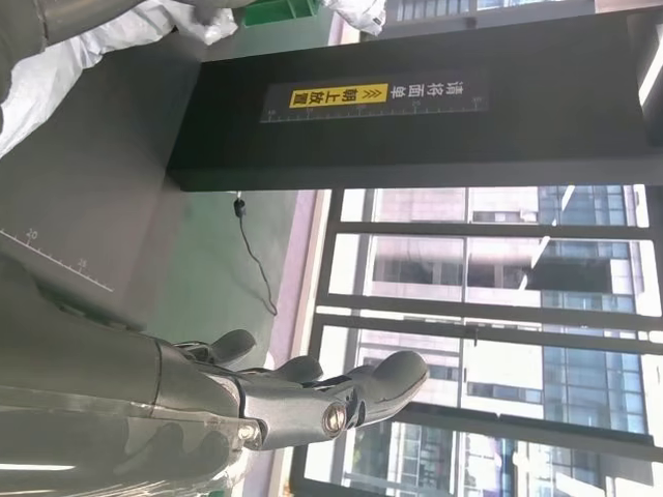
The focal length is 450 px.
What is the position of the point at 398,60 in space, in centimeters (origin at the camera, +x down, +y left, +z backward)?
(-14.2, -5.0, -34.1)

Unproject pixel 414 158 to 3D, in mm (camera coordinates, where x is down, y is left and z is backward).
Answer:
(-60, -56, -305)

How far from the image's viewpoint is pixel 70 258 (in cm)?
28.3

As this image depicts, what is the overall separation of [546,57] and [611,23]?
0.147 feet

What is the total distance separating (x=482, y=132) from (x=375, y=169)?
73 mm

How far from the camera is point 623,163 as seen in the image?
0.271 meters

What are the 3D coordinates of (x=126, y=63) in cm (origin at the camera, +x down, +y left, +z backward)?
(-13.5, 14.9, -31.6)

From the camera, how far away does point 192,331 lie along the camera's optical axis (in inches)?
17.12

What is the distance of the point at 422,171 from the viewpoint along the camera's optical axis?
308mm

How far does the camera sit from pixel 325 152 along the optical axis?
32.8 centimetres

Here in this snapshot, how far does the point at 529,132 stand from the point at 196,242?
29.7 cm

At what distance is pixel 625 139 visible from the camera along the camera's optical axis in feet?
0.892

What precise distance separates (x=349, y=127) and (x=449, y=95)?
7.2cm

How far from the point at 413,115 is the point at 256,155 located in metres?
0.121

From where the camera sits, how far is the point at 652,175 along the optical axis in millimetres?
277

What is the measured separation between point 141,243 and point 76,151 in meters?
0.089

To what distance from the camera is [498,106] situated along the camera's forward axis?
0.304 meters

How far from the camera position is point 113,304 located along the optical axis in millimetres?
321
